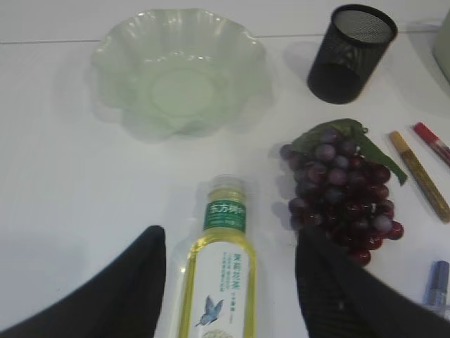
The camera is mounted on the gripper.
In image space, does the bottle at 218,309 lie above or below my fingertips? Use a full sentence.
The bottle at 218,309 appears below the fingertips in the frame.
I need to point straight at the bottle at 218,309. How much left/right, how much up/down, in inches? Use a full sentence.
Lining the jaws up with the bottle at 218,309 requires a translation of 0.3 inches to the left and 5.0 inches down.
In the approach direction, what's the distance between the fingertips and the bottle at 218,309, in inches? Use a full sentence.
Ignoring sideways offset, the bottle at 218,309 is ahead of the fingertips along the tool axis by 3.9 inches.
